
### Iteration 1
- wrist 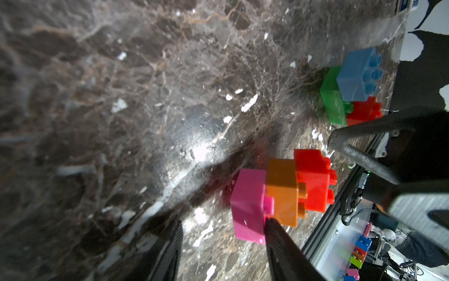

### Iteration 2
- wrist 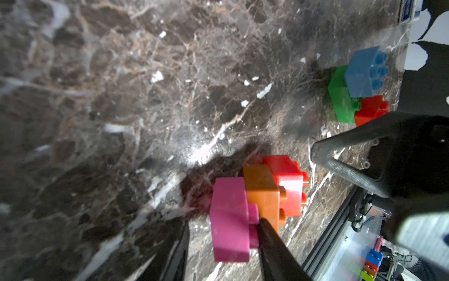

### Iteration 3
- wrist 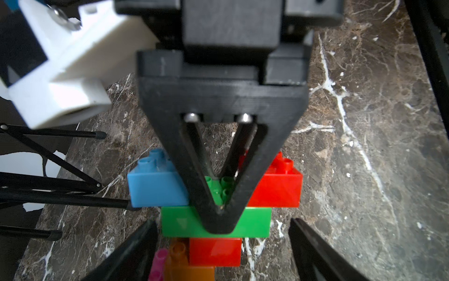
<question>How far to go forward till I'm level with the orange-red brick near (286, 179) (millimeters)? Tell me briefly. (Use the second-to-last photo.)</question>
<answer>20 mm or so.</answer>
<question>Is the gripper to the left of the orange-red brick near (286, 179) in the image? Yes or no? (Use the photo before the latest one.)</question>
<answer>yes</answer>
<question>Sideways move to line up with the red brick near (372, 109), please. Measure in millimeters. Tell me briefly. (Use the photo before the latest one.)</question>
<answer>Approximately 180 mm right.</answer>
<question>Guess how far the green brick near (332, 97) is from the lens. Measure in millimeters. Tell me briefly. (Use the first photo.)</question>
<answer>Depth: 171 mm.</answer>
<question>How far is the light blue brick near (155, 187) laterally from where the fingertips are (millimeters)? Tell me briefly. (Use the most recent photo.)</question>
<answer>35 mm left, more or less.</answer>
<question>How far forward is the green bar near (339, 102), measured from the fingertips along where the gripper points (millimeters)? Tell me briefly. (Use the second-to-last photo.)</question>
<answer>Approximately 125 mm.</answer>
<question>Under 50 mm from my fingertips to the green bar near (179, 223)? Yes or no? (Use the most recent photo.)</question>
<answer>yes</answer>
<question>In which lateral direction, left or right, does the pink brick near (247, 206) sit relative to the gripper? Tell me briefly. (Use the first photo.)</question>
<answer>The answer is right.</answer>
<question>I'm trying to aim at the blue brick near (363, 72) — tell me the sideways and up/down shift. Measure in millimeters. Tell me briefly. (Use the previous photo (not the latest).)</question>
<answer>Jog 135 mm right and 71 mm up.</answer>
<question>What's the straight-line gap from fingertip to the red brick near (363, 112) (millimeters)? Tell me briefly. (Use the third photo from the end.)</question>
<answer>I'd put it at 199 mm.</answer>
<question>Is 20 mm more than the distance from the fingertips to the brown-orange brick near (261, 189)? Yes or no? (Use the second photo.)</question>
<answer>no</answer>
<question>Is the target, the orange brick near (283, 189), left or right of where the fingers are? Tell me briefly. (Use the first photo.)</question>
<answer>Easy: right.</answer>
